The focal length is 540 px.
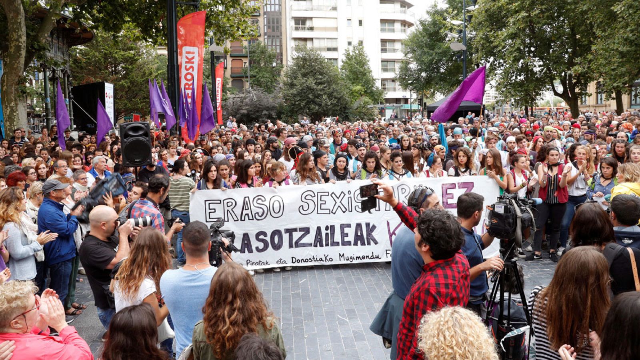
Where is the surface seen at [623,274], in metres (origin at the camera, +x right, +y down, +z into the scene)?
(2.17, 0.67, 3.84)

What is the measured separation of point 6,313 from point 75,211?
3753 mm

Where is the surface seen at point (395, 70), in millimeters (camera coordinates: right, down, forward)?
(10954, -15952, 78250)

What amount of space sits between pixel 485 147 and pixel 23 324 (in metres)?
11.3

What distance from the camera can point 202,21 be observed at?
14.5 m

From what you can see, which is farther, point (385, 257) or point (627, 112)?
point (627, 112)

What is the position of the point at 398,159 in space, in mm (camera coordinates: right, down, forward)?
(1236, -330, 8469)

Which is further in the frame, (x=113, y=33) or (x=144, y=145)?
(x=113, y=33)

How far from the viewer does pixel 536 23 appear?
29281 millimetres

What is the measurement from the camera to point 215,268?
12.7 ft

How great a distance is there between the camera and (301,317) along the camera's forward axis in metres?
6.37

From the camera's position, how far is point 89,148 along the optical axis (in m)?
14.3

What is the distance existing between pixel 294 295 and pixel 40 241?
124 inches

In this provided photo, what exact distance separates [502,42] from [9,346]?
31039 mm

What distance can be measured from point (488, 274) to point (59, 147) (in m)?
10.1

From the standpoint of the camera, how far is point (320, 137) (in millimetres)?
16922

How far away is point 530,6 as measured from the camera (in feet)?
95.7

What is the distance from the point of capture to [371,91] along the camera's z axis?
60062 millimetres

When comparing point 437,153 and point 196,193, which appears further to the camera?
point 437,153

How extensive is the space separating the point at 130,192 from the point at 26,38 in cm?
1221

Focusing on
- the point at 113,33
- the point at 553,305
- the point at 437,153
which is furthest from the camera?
the point at 113,33

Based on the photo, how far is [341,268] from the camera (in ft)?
27.6

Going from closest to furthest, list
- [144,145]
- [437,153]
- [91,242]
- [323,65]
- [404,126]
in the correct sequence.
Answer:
[91,242] → [144,145] → [437,153] → [404,126] → [323,65]
